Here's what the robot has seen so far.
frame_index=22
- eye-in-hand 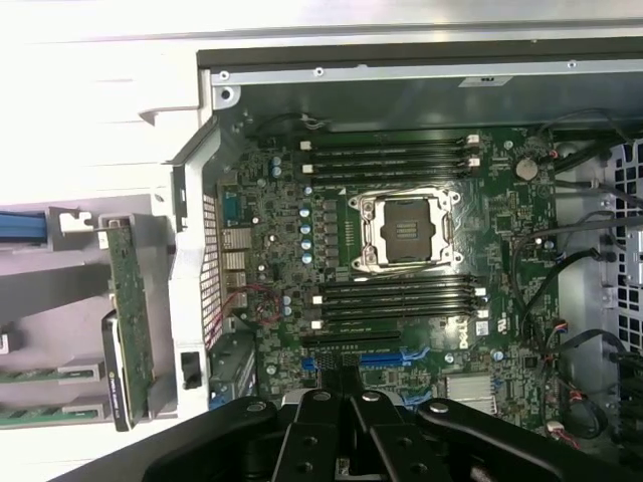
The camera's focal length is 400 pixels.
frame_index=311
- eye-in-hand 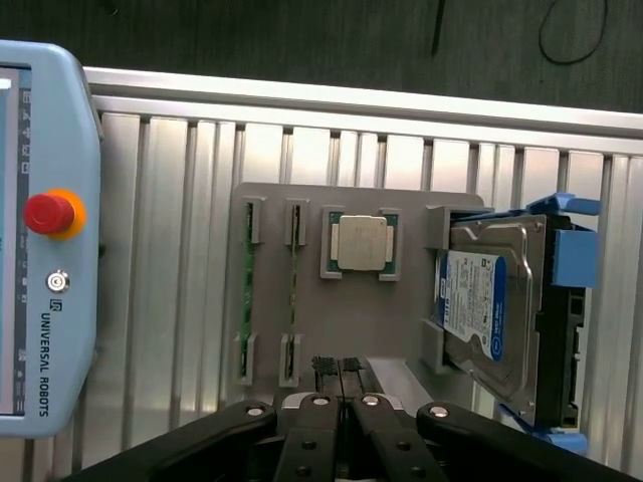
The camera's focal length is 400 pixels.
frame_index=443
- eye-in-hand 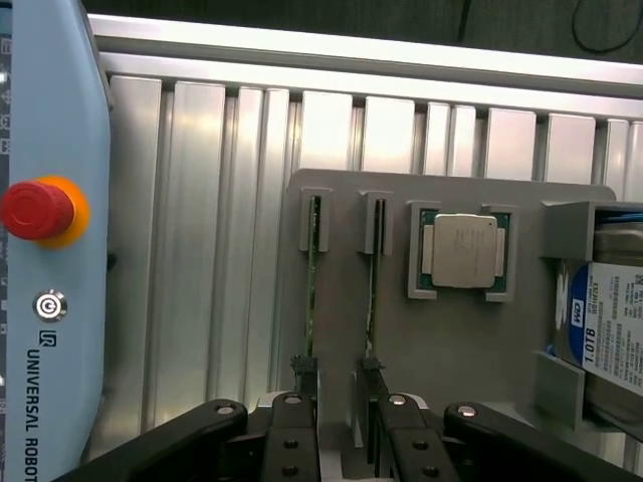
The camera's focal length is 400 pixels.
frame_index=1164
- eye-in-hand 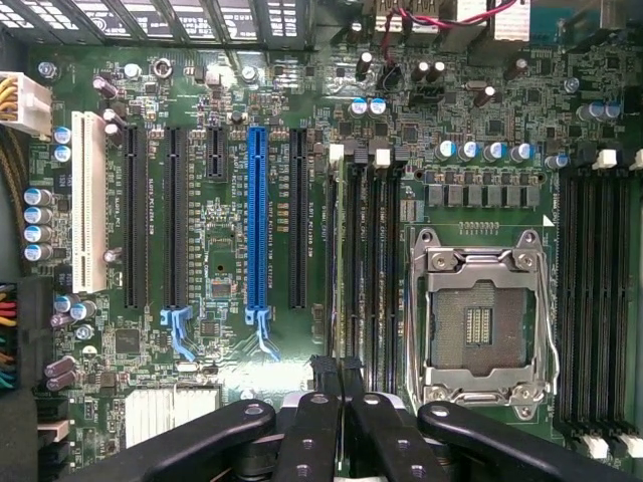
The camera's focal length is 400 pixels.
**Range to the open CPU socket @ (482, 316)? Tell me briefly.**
I'd estimate 20.7 cm.

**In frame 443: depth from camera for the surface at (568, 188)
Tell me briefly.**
Close to 24.9 cm.

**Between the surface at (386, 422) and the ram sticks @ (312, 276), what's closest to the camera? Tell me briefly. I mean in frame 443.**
Should be the surface at (386, 422).

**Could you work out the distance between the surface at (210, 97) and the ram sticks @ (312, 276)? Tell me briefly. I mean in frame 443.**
Somewhere around 12.9 cm.

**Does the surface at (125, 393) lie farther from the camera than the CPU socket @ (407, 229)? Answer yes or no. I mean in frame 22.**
No

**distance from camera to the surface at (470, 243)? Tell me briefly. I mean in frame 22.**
It's 36.4 cm away.

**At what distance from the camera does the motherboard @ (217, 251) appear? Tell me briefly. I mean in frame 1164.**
It's 20.3 cm away.

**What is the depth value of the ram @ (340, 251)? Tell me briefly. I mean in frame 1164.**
It's 20.0 cm away.

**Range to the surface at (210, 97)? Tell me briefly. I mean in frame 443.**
24.6 cm.

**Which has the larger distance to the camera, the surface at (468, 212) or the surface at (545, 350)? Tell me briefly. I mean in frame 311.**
My answer is the surface at (468, 212).

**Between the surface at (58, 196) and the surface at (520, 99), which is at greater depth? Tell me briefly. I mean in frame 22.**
The farther one is the surface at (58, 196).

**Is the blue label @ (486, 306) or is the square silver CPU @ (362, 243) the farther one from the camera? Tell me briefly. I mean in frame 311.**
The square silver CPU, it's more distant.

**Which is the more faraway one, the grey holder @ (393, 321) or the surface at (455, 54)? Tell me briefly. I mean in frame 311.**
The surface at (455, 54) is farther.

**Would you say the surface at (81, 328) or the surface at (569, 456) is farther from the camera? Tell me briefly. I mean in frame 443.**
The surface at (81, 328) is further.

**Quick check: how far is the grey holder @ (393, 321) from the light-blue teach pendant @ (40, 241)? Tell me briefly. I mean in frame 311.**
27.9 cm

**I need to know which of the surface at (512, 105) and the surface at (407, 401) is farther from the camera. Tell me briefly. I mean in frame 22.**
The surface at (407, 401) is further.

